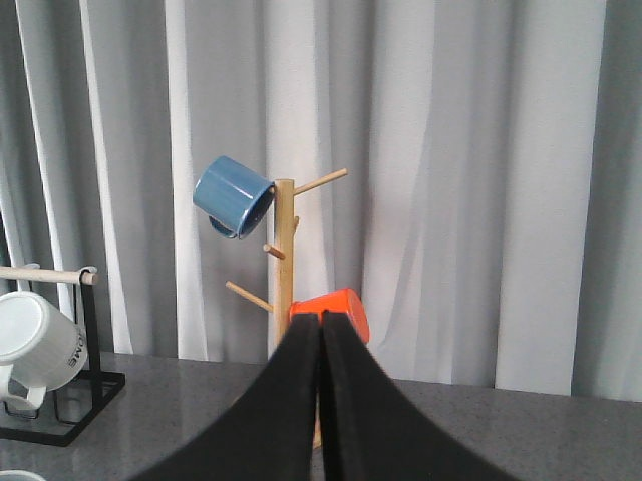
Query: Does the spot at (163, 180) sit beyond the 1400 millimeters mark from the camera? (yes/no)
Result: No
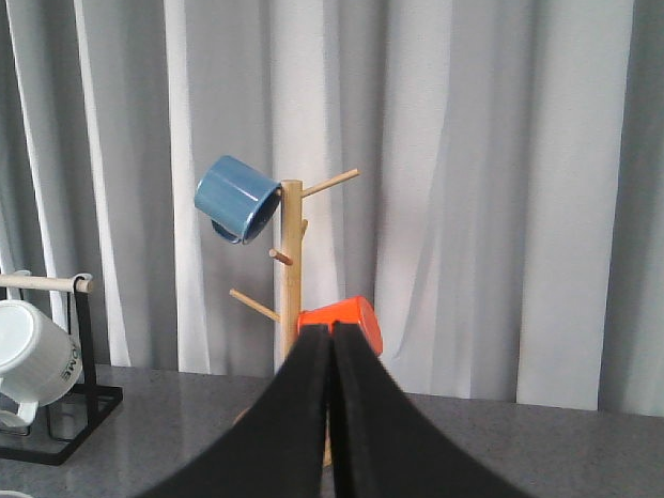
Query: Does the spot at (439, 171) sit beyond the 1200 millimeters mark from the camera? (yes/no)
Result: No
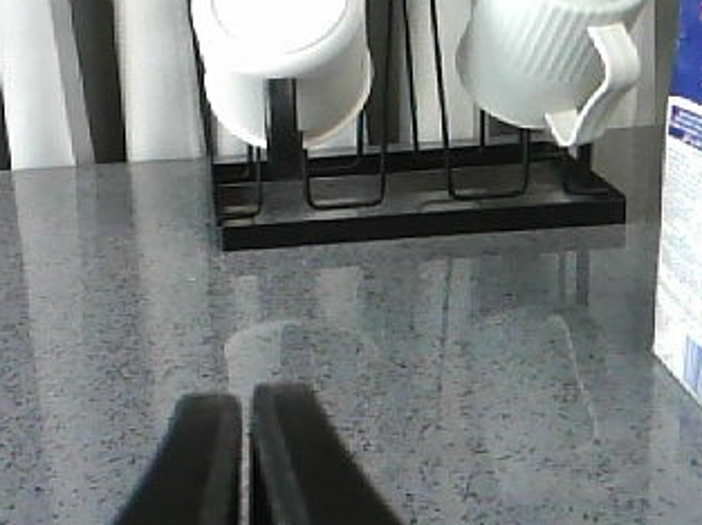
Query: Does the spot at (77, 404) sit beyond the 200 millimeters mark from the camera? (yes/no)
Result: Yes
